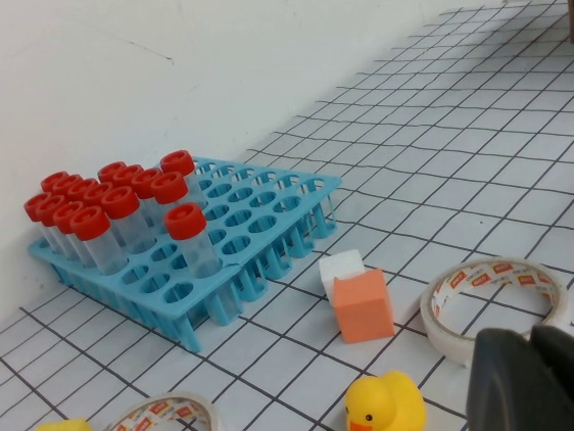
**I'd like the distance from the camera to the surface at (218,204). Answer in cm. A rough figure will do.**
It's about 57 cm away.

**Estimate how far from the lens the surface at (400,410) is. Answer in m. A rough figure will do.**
About 0.34 m.

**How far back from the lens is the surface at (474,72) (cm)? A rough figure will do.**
The depth is 80 cm.

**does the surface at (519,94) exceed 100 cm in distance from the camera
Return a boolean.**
false

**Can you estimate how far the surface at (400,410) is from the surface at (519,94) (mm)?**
Estimated: 475 mm.

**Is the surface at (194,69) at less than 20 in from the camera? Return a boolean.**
false

